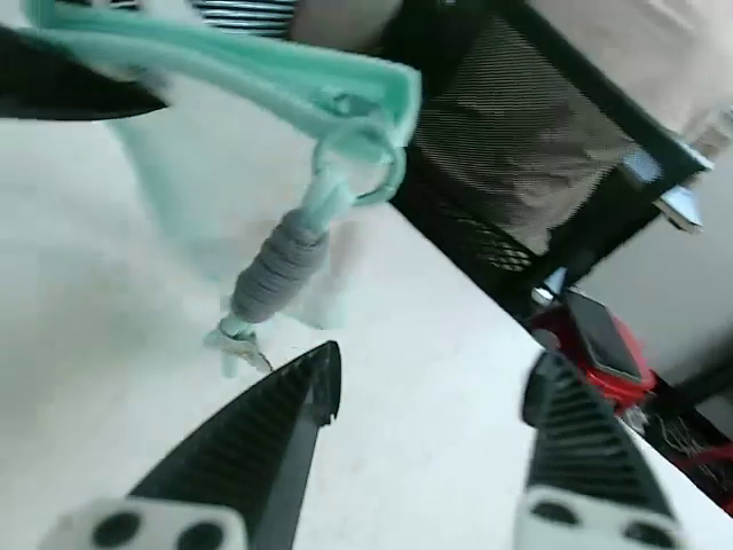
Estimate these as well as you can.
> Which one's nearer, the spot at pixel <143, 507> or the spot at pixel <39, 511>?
The spot at pixel <143, 507> is closest.
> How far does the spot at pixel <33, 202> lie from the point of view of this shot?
About 33.3 cm.
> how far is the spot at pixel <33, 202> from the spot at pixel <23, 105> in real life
Best guess: 23.3 cm.
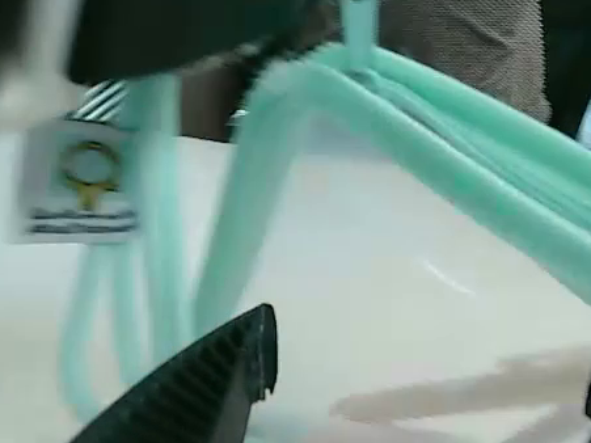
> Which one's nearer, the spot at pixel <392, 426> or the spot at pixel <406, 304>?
The spot at pixel <392, 426> is closest.
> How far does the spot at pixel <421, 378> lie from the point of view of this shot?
About 35.7 cm.
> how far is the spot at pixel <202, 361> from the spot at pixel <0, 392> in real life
Best guess: 31.8 cm.
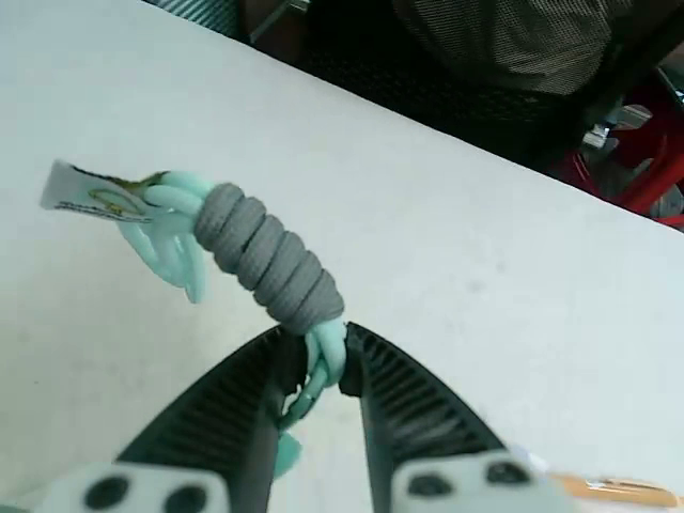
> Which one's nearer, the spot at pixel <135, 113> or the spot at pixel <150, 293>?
The spot at pixel <150, 293> is closest.
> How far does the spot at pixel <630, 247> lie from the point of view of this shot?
About 44.7 cm.
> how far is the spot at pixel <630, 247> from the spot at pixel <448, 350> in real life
Best guess: 21.4 cm.
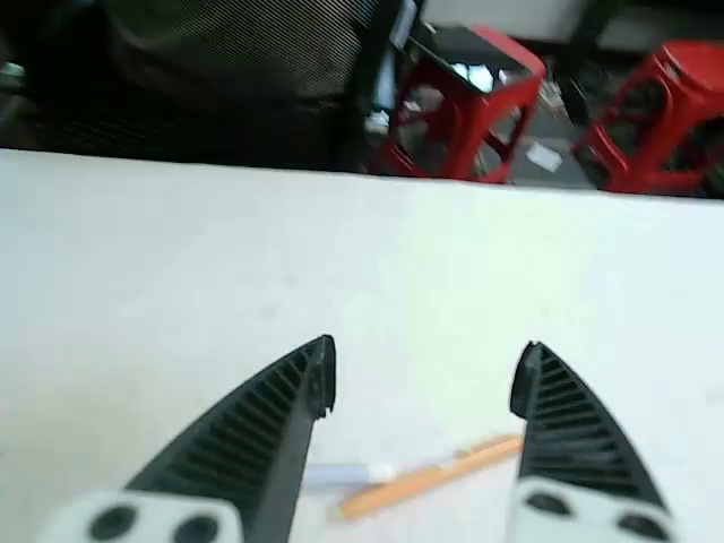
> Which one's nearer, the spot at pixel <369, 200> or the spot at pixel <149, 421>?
The spot at pixel <149, 421> is closest.
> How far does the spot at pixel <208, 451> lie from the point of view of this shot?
About 8.9 cm.
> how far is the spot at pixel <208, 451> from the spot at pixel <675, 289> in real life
Best guess: 46.4 cm.
